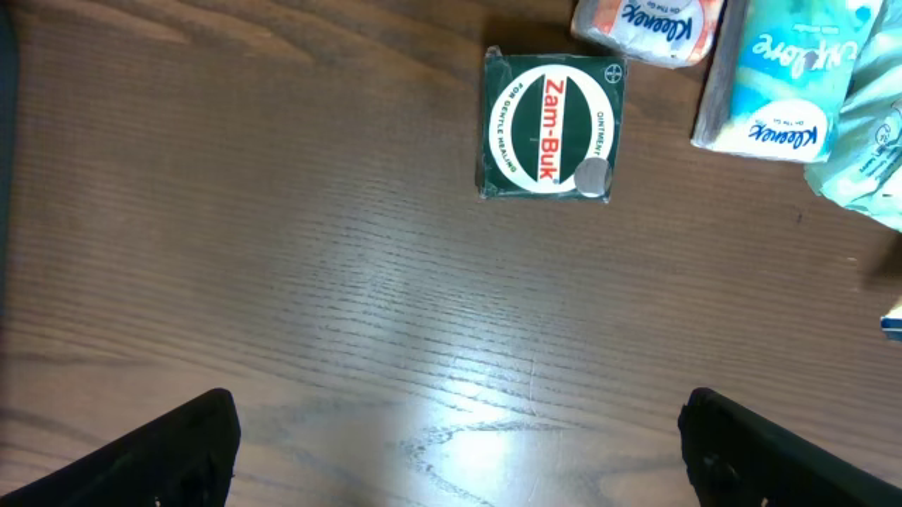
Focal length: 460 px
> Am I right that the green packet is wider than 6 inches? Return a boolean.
false
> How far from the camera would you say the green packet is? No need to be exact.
8 inches
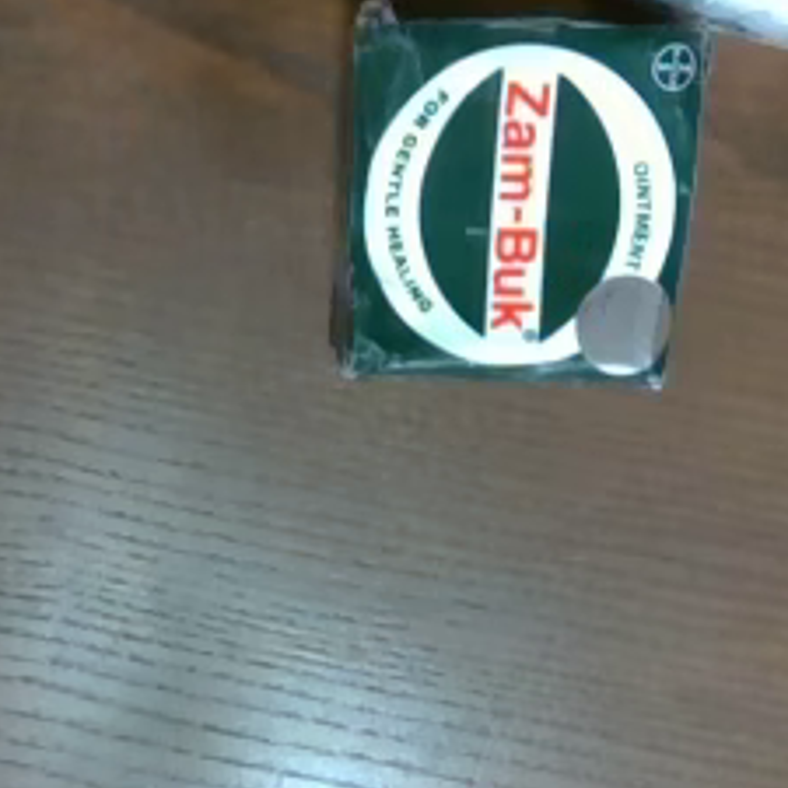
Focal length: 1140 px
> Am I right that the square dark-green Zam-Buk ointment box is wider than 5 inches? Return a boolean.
false
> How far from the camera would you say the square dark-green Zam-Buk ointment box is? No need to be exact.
8 inches
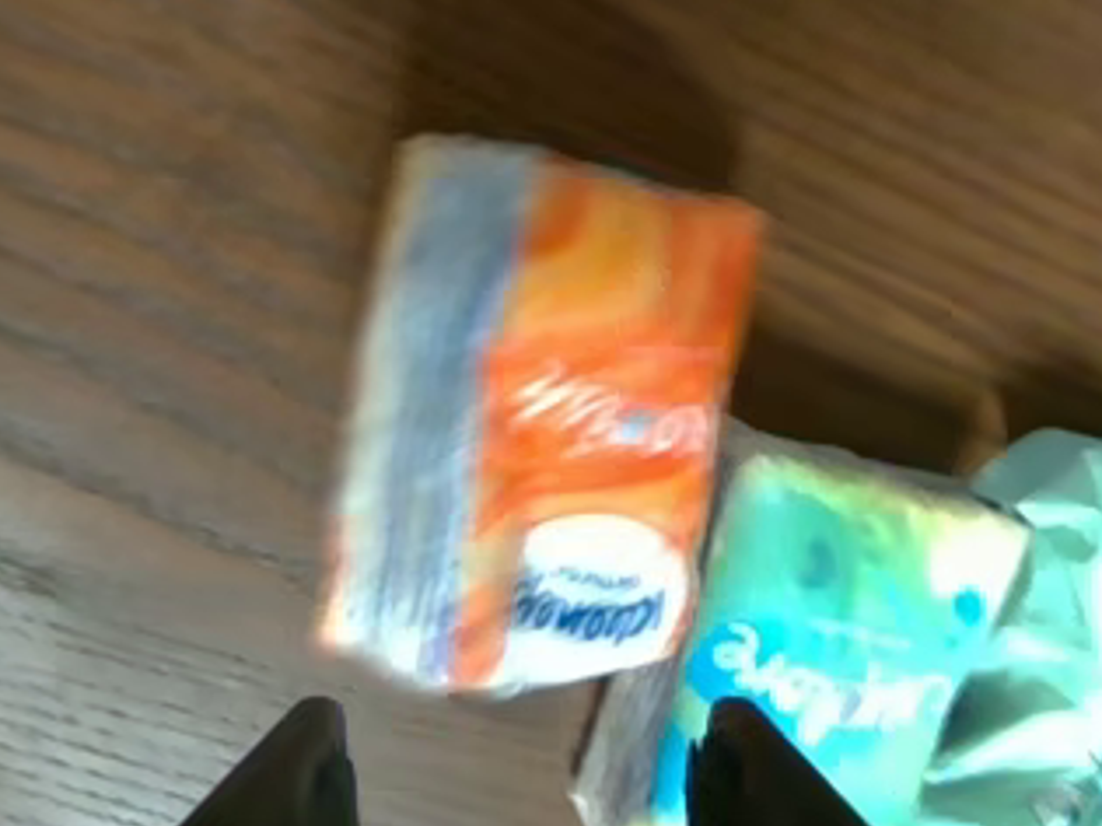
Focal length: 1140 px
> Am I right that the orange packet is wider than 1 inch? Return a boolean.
true
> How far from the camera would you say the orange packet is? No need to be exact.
6 inches
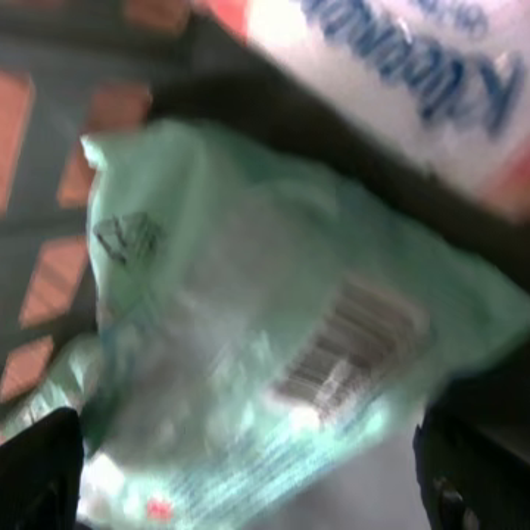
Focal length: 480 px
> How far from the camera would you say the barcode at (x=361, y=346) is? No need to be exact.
3 inches
